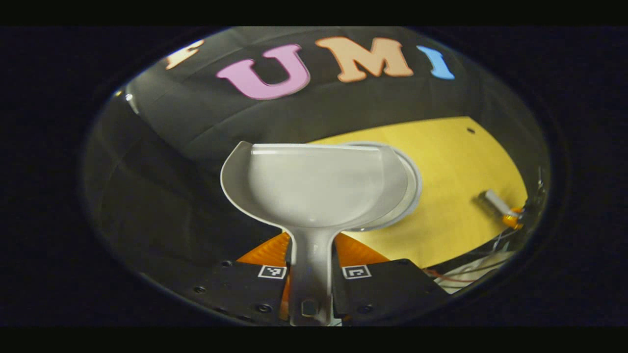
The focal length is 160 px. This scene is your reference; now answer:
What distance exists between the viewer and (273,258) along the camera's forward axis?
87mm

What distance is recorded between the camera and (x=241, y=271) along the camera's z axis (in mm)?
62

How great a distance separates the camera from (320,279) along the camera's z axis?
0.272 feet

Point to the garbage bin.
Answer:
(410, 196)

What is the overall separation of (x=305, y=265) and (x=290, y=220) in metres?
0.07

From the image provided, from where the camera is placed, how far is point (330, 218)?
0.15m

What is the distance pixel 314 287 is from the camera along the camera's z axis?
0.08m

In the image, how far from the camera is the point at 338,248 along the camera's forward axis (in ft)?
0.33

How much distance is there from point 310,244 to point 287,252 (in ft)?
0.06

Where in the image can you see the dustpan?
(314,188)

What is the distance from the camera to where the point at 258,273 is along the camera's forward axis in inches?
2.46

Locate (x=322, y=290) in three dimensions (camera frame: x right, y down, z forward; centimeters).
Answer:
(0.5, 8.4, 7.5)

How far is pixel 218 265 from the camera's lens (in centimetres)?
6.2

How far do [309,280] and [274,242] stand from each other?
4.4 centimetres

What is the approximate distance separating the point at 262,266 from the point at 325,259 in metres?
0.04

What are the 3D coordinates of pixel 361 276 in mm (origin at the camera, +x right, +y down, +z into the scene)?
(24, 56, 60)
